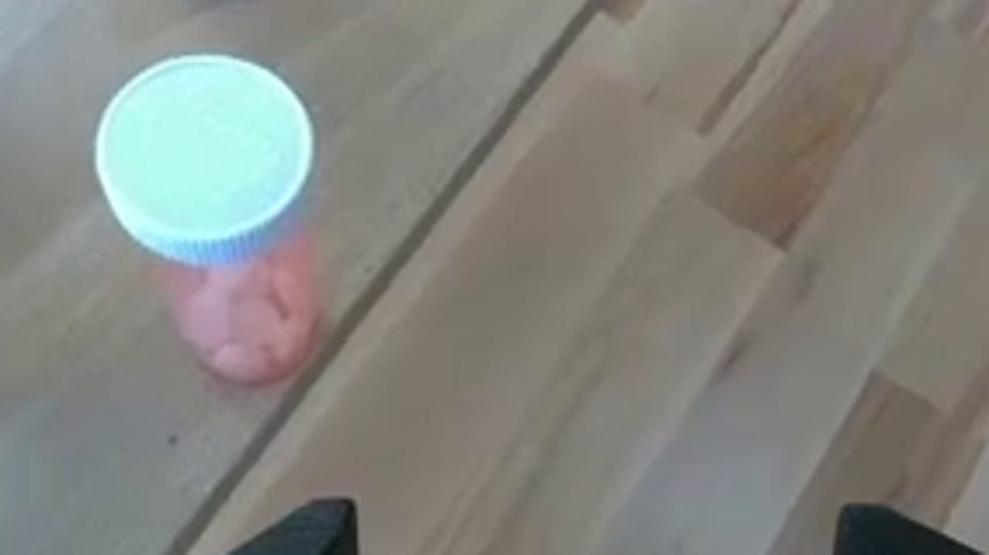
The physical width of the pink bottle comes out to 2.1 cm.
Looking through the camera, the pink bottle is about 14.0 cm away.
